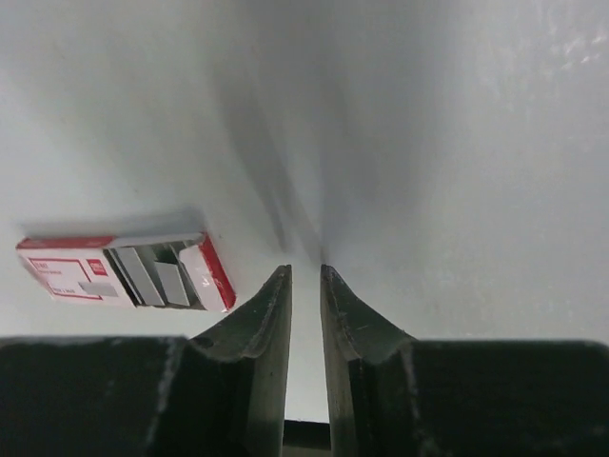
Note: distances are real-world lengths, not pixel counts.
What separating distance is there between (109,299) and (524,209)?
19.7 cm

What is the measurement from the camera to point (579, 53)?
8.6cm

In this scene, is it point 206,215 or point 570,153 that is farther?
point 206,215

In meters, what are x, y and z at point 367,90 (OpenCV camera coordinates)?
(0.017, -0.040, 0.107)

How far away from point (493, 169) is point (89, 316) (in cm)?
24.7

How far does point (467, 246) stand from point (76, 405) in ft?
0.383

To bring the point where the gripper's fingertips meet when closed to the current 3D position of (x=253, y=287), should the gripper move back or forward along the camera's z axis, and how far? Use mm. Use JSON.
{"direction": "forward", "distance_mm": 22}

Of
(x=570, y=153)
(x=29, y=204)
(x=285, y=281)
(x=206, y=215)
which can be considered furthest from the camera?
(x=29, y=204)

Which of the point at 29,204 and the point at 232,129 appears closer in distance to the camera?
the point at 232,129

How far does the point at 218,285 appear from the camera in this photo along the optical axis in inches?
6.58

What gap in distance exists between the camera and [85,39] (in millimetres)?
129

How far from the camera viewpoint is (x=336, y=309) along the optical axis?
96 millimetres

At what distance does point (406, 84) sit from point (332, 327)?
0.224ft

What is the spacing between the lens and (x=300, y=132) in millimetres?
121

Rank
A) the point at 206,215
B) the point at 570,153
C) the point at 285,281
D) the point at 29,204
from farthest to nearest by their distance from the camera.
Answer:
1. the point at 29,204
2. the point at 206,215
3. the point at 285,281
4. the point at 570,153

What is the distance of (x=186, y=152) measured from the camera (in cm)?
14.2

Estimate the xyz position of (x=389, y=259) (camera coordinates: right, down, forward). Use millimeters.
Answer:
(30, 10, 137)

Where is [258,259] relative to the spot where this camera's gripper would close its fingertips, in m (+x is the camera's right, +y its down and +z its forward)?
(-0.021, -0.005, 0.011)

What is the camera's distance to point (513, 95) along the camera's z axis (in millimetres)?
95

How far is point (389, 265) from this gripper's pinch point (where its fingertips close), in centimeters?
3.3

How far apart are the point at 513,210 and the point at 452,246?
0.072 feet

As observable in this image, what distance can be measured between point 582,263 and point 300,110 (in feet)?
0.321

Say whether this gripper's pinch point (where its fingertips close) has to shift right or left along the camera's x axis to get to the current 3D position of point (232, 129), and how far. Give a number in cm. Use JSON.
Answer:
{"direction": "left", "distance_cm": 2.5}

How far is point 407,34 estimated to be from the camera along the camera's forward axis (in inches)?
3.76

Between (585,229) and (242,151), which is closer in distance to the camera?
(585,229)

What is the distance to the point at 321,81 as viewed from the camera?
0.360 feet

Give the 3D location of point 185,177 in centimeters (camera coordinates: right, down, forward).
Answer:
(-5.0, -2.1, 14.9)
